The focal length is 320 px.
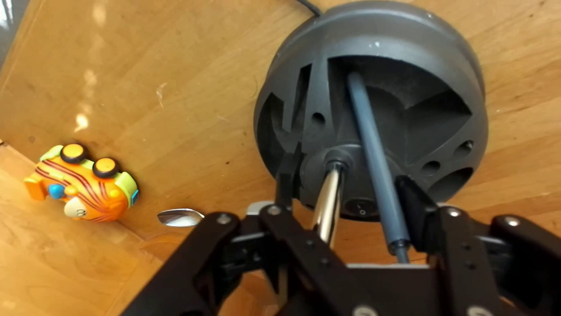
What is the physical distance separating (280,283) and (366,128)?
0.323ft

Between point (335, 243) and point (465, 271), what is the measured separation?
0.343m

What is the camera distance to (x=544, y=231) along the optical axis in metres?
0.112

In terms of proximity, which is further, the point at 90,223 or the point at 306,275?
the point at 90,223

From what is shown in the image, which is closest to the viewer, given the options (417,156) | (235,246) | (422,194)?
(235,246)

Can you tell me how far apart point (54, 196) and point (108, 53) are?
22.2 cm

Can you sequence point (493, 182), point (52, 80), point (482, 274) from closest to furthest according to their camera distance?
point (482, 274) < point (493, 182) < point (52, 80)

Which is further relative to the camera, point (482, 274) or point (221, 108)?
point (221, 108)

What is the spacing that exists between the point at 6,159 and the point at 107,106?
0.770 feet

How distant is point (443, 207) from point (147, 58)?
27.7 centimetres

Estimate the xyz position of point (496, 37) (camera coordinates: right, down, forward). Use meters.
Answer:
(0.140, -0.080, 0.211)

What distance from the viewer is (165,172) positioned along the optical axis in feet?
1.353

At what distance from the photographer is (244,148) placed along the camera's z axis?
34.3 centimetres

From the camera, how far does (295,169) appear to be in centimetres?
17.6

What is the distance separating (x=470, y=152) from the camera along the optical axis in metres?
0.189

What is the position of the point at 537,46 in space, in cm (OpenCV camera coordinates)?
(16.5, -7.3, 20.9)

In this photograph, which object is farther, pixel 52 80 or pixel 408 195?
pixel 52 80

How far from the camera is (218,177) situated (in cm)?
39.0

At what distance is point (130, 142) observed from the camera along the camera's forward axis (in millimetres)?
388

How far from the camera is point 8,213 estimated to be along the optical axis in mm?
442

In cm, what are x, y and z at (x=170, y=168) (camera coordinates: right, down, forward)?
(-14.1, 1.2, 40.4)

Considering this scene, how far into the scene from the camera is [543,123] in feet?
0.792

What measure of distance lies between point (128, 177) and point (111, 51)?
0.184 metres
